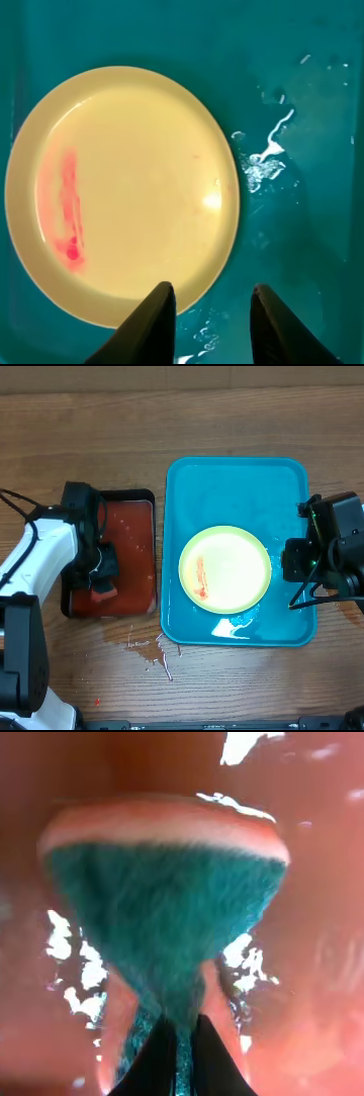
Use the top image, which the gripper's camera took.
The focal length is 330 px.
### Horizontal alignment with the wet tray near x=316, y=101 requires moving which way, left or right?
right

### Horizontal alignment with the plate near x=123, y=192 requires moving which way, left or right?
left

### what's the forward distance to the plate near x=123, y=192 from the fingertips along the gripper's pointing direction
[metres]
0.150 metres

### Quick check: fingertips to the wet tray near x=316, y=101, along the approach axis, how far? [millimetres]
145 millimetres

